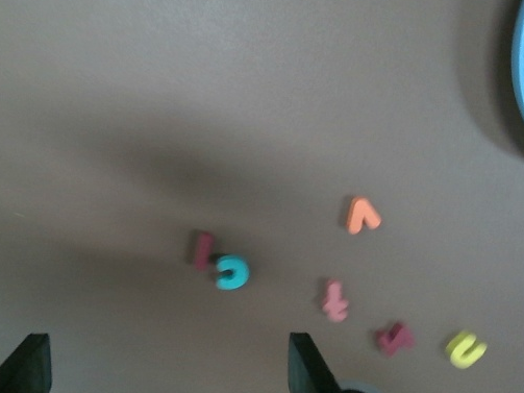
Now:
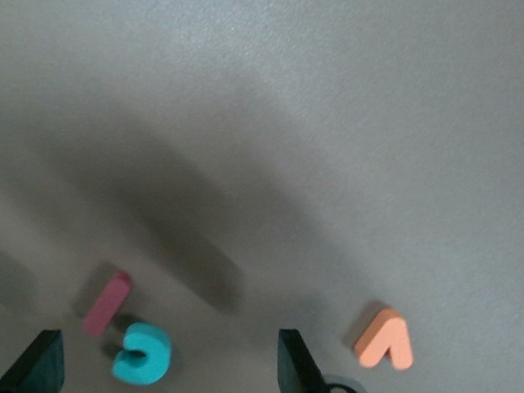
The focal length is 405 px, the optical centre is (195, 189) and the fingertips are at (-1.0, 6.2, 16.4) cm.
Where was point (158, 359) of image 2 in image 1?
[242, 271]
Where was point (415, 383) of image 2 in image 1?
[386, 233]
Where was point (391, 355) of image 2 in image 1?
[366, 221]
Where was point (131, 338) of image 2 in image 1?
[222, 264]
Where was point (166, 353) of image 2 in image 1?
[243, 265]
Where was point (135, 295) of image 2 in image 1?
[216, 241]
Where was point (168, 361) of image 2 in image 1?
[248, 271]
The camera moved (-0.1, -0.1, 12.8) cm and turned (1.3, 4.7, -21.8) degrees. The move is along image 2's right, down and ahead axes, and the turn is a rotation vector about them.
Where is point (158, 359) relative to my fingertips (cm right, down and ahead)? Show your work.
Same point in image 1: (242, 271)
Lens distortion: small
With the camera's turn undone = (242, 271) rotated by (-1.3, -4.7, 21.8) degrees = (174, 286)
Disparity in y = 286 - 359 = -73 px
Pixels from centre = 286 - 189 = 97 px
Depth = (focal length * move down - pixels from centre * move ahead) / disparity = (405 * (-0.1) - 97 * 12.8) / (-73) = (-40.5 - 1241.6) / (-73) = -1282.1 / (-73) = 17.6 cm
Right of the camera = (x - centre x) * depth / focal length = (158 - 195) * 17.6 / 405 = -1.6 cm
Down from the camera = (y - centre y) * depth / focal length = (359 - 189) * 17.6 / 405 = 7.4 cm
Offset = (right, down, depth) - fingertips = (-1.6, 7.4, 17.6) - (-1.0, 6.2, 16.4) = (-0.6, 1.2, 1.2) cm
Would closing now pinch that exact spot? maybe
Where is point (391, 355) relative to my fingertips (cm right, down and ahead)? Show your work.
Same point in image 1: (366, 221)
Lens distortion: small
With the camera's turn undone = (366, 221) rotated by (-1.3, -4.7, 21.8) degrees = (304, 283)
Disparity in x = 304 - 391 = -87 px
Pixels from centre = 304 - 195 = 109 px
Depth = (focal length * move right - pixels from centre * move ahead) / disparity = (405 * (-0.1) - 109 * 12.8) / (-87) = (-40.5 - 1395.2) / (-87) = -1435.7 / (-87) = 16.5 cm
Right of the camera = (x - centre x) * depth / focal length = (391 - 195) * 16.5 / 405 = 8.0 cm
Down from the camera = (y - centre y) * depth / focal length = (355 - 189) * 16.5 / 405 = 6.8 cm
Offset = (right, down, depth) - fingertips = (8.0, 6.8, 16.5) - (-1.0, 6.2, 16.4) = (9.0, 0.6, 0.1) cm
Would closing now pinch that exact spot? no
